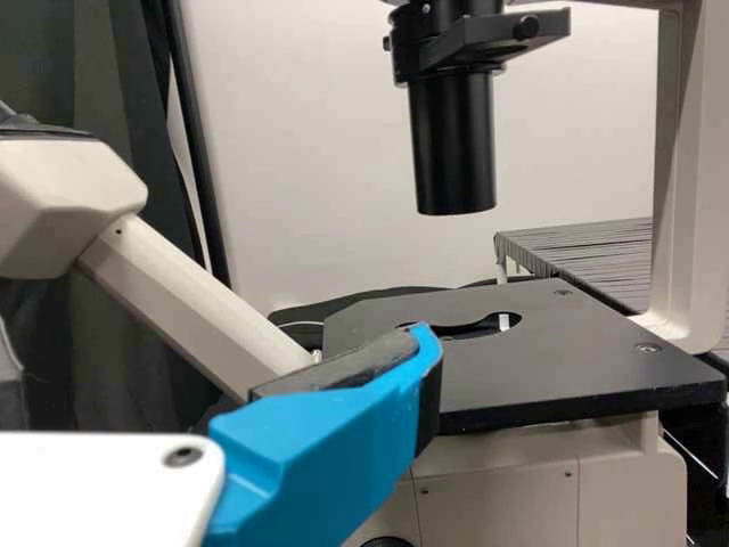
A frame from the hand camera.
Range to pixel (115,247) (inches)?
Roughly 13.4 in.
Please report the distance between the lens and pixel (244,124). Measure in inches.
42.3 in, roughly.
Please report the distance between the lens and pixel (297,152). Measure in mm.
Estimated at 1082 mm.
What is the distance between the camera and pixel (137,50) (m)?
Looks like 1.022 m.
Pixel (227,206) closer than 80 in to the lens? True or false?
True.
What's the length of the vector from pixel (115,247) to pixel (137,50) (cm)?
It comes to 84.8 cm.
